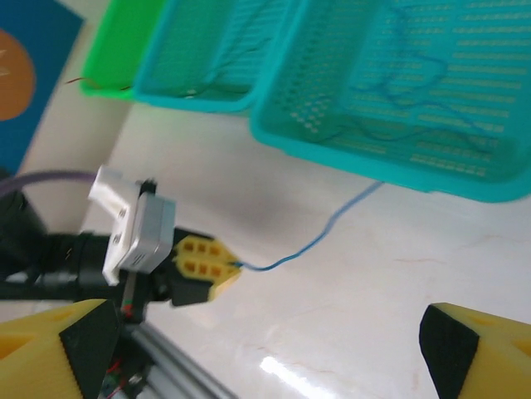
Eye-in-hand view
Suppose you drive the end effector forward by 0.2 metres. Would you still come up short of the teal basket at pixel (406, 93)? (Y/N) Y
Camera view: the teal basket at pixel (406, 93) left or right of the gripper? Right for the teal basket at pixel (406, 93).
